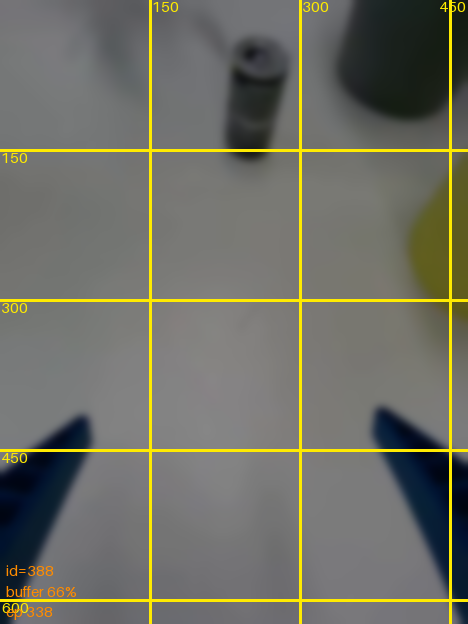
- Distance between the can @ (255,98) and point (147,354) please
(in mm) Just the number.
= 250
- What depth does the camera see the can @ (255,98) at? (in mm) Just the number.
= 347
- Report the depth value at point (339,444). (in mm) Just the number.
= 319
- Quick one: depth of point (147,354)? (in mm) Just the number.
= 327
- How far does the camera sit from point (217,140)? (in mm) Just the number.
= 426
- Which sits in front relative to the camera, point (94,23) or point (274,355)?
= point (274,355)
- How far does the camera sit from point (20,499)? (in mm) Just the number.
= 105
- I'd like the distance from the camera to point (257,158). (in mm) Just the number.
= 425
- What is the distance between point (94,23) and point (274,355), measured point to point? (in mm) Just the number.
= 466
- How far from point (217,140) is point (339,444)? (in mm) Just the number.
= 337
